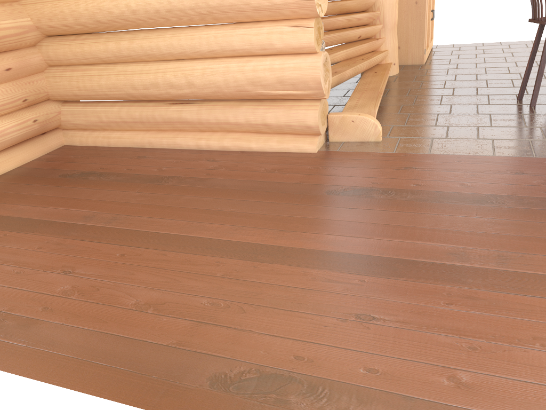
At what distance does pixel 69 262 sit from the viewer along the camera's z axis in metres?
3.05

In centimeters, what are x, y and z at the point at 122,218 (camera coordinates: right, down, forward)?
(-113, 10, 356)

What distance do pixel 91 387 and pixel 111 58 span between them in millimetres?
3729

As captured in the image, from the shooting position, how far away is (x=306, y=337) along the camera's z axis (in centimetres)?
220

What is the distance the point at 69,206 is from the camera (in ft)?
12.7

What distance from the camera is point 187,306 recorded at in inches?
98.7

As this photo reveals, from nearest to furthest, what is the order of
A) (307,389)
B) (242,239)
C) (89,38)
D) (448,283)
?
(307,389) → (448,283) → (242,239) → (89,38)

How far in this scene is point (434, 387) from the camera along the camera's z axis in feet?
6.15

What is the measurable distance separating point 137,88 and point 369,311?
11.7ft

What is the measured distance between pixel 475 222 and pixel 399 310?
1.03 m

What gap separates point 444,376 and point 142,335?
141cm

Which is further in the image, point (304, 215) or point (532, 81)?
point (532, 81)

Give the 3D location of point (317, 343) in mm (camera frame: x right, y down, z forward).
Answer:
(203, 632, 2160)

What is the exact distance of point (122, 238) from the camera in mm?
3274

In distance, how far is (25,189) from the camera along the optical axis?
4329 millimetres

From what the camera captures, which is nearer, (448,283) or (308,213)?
(448,283)

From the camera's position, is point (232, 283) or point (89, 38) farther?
point (89, 38)

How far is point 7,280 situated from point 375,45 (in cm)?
566

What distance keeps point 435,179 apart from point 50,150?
413 centimetres

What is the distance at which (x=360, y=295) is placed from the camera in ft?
8.02

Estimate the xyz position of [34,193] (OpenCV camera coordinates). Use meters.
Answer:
(-2.13, -0.10, 4.21)

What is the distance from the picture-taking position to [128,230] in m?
3.37

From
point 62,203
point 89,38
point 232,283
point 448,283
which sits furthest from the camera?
point 89,38
